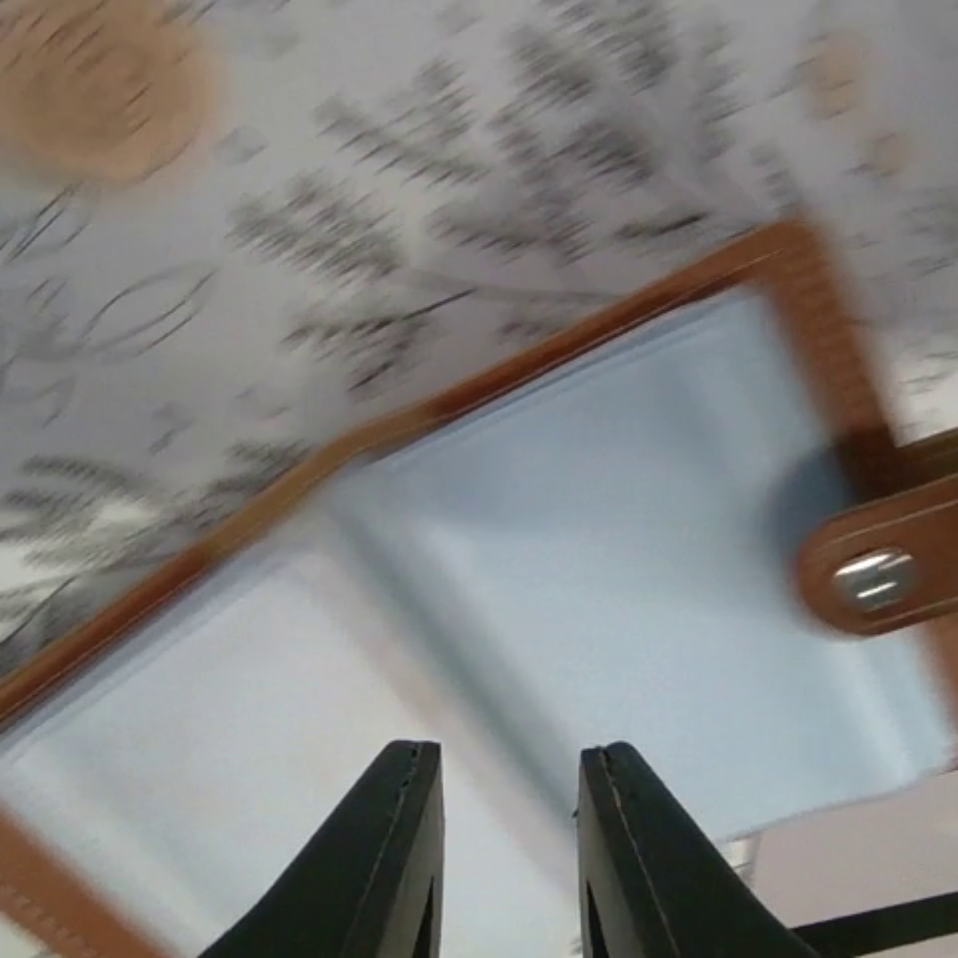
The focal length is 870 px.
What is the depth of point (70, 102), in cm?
11.5
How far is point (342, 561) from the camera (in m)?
0.127
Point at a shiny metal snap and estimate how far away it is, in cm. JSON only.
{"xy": [873, 579], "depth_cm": 11.6}
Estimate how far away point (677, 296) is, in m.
0.112
